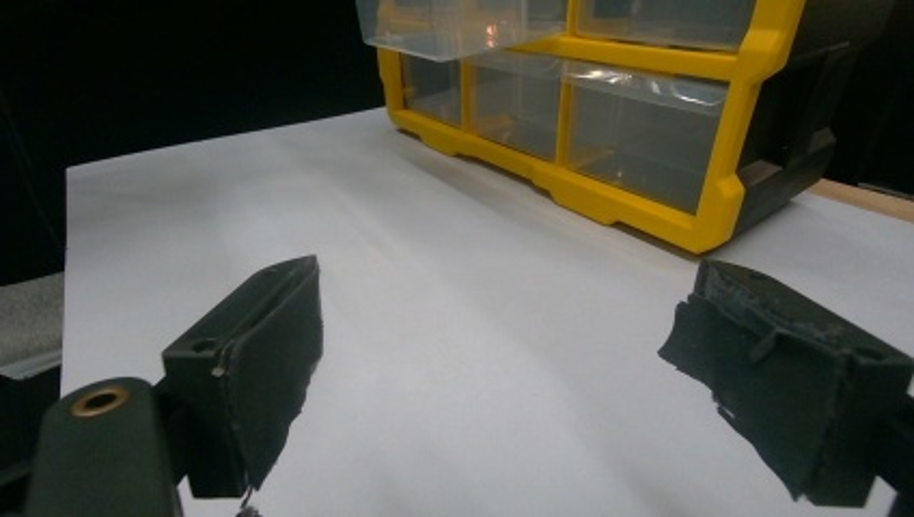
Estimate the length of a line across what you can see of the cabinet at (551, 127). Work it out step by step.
Actual size ≈ 38.9 cm
Endpoints: (397, 127), (828, 127)
Size in pixels = 828 − 397 = 431 px
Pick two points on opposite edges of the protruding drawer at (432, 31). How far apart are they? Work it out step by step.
Actual size ≈ 14.5 cm
Endpoints: (361, 31), (559, 31)
Size in pixels = 559 − 361 = 198 px
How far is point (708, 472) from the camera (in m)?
0.174
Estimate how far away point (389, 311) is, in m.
0.266
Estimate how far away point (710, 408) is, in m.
0.199
